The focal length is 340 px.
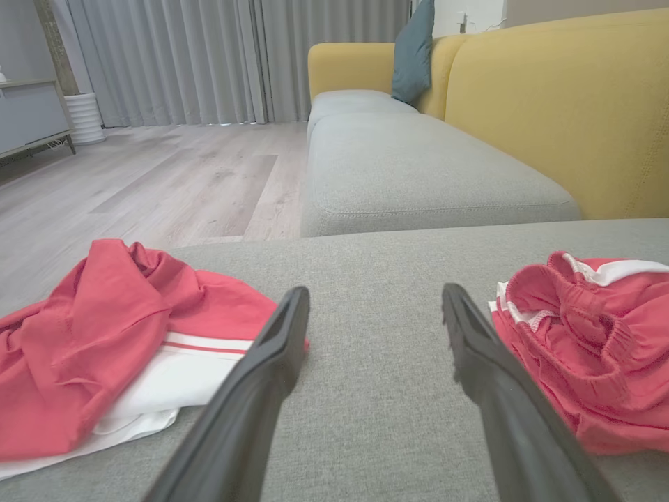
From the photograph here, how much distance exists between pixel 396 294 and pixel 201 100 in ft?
12.502

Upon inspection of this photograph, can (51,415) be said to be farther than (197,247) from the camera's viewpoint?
No

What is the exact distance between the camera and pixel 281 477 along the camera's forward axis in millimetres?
187

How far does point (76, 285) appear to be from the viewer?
298 millimetres

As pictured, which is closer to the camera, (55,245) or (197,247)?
(197,247)

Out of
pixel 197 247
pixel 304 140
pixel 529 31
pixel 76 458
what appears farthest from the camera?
pixel 304 140

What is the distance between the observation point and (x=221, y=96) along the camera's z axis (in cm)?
351.8

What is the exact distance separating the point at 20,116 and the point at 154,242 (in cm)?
171.4

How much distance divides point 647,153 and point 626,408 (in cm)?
61.0

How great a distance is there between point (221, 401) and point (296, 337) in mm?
26

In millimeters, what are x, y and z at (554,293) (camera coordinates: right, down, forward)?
(164, 31, 235)

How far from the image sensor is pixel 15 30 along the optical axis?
2.536m

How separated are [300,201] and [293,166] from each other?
0.626 meters

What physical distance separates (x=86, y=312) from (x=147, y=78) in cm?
394.4

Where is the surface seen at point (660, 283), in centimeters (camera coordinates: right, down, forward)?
(24.6, 2.4, 22.4)

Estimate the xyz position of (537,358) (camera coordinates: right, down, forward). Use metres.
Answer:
(0.137, 0.072, 0.212)

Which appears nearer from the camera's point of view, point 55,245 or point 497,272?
point 497,272

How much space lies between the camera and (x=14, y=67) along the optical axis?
2533 millimetres

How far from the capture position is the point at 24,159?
2563 mm

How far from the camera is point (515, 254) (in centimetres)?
36.7

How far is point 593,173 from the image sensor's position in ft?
2.123

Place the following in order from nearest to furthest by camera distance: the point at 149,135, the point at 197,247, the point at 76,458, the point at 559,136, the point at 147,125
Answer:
the point at 76,458 < the point at 197,247 < the point at 559,136 < the point at 149,135 < the point at 147,125

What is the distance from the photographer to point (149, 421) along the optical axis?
22.3 centimetres
